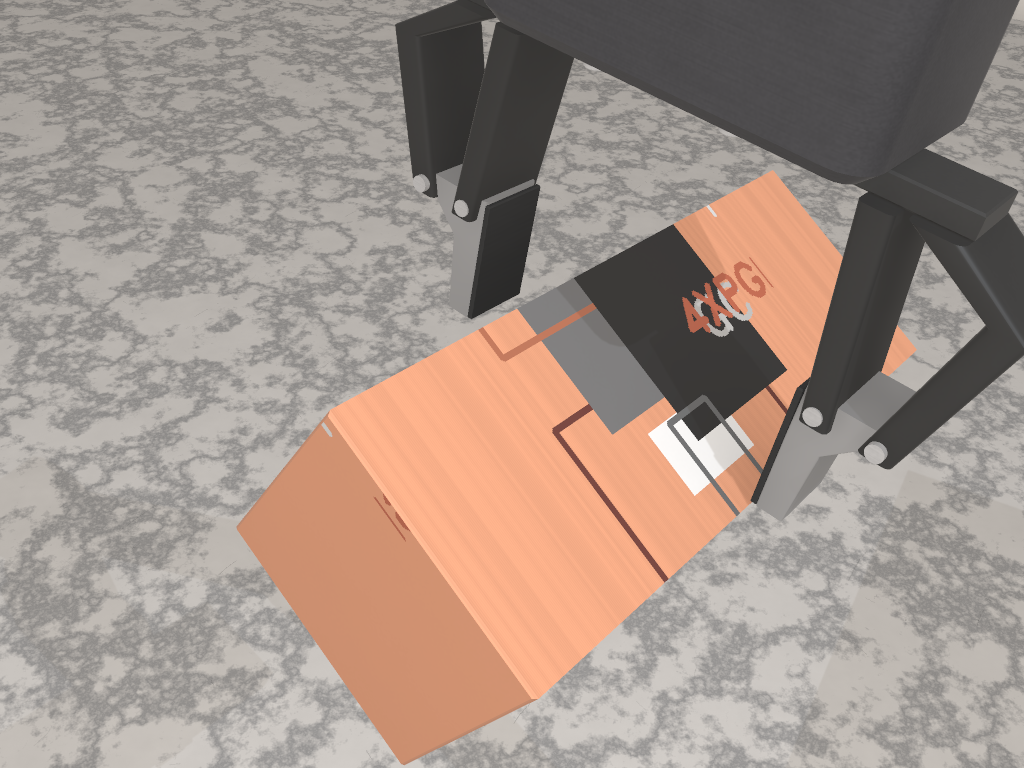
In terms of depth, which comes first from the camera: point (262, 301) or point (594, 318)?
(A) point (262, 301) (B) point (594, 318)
B

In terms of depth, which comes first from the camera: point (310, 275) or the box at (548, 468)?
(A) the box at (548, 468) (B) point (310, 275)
A

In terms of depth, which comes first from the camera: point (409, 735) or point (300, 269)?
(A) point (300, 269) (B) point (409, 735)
B

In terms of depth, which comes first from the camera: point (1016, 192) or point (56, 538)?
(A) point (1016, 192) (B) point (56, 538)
A

